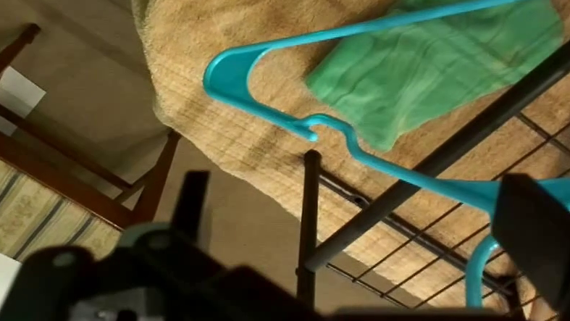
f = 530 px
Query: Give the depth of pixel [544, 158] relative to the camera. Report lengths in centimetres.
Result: I'd say 52.6 cm.
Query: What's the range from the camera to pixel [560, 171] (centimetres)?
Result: The depth is 53.4 cm.
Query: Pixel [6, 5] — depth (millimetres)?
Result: Pixel [6, 5] sits about 1271 mm away.
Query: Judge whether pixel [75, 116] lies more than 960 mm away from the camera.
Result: yes
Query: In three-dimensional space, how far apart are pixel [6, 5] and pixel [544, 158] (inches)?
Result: approx 49.7 in
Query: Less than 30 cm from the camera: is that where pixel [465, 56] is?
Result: no
